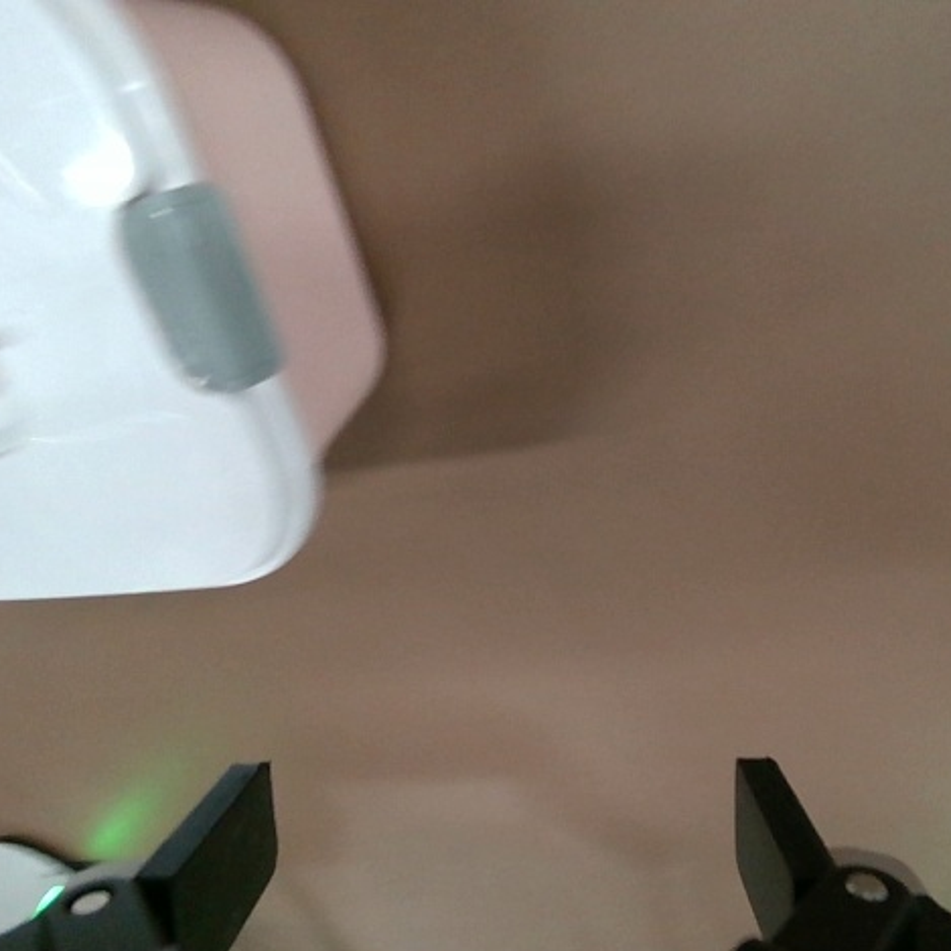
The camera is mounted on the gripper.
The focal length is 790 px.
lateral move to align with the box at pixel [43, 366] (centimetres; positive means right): -17.6
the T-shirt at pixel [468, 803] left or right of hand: No T-shirt visible.
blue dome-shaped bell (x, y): Can't see any blue dome-shaped bell.
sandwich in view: No.
